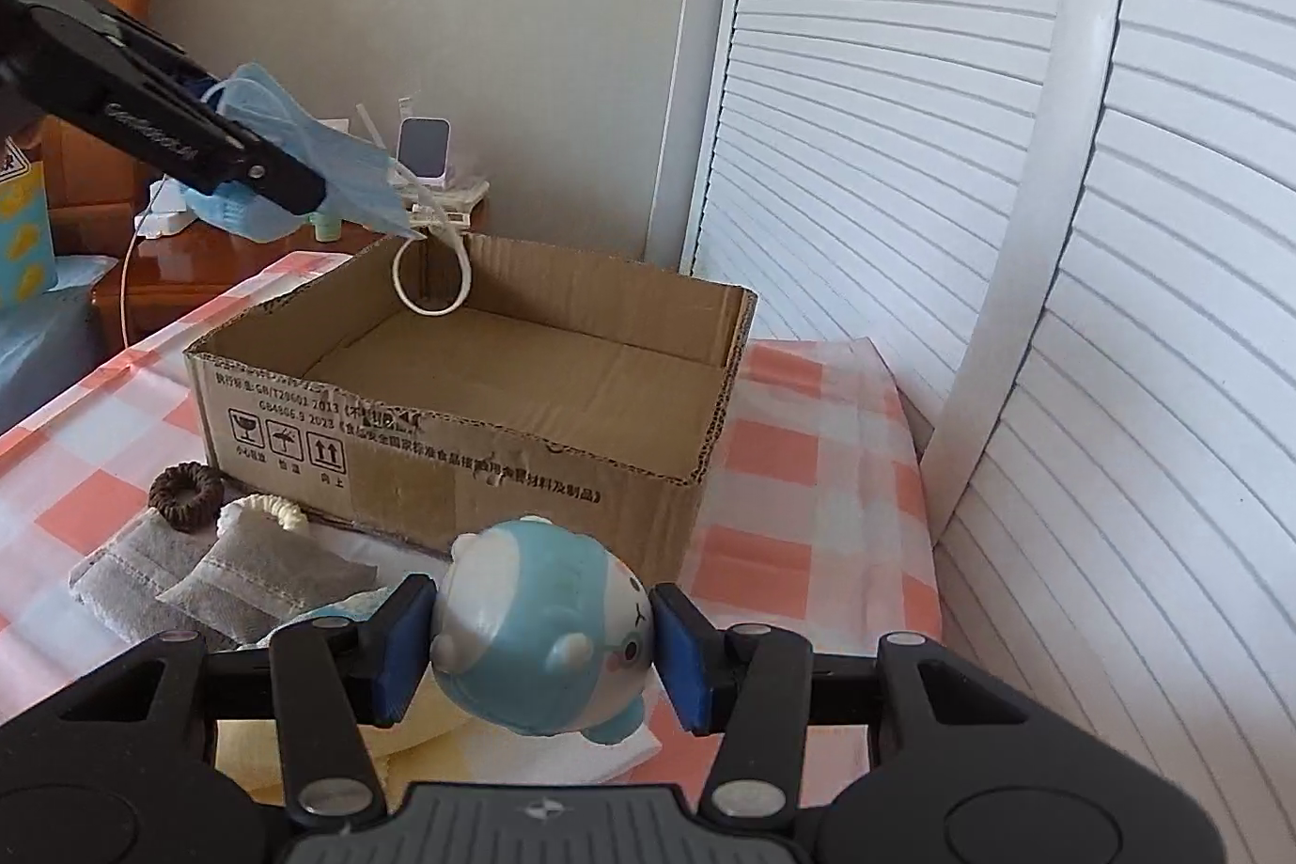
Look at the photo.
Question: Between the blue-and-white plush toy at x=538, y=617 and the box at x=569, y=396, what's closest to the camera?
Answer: the blue-and-white plush toy

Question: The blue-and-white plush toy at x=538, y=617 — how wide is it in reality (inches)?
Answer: 1.5 in

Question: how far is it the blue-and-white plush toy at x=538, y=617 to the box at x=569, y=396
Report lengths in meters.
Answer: 0.327 m

